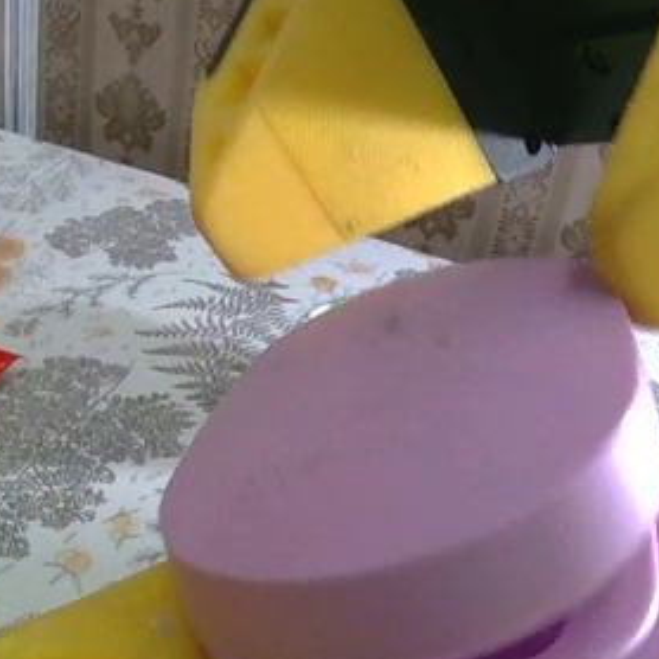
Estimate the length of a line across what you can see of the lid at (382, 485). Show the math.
True size ≈ 3.6 cm
Edges: (169, 547), (654, 406)
Size in the image = √((654 − 169)² + (547 − 406)²) = 505 px
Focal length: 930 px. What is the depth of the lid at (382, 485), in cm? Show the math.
Distance = focal length × true size / size in the image = 930 × 3.6 / 505 = 6.6 cm
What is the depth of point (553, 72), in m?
0.182
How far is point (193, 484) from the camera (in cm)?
7.2
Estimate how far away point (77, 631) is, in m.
0.071
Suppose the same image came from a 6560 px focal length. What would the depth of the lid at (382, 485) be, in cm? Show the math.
Distance = focal length × true size / size in the image = 6560 × 3.6 / 505 = 46.8 cm
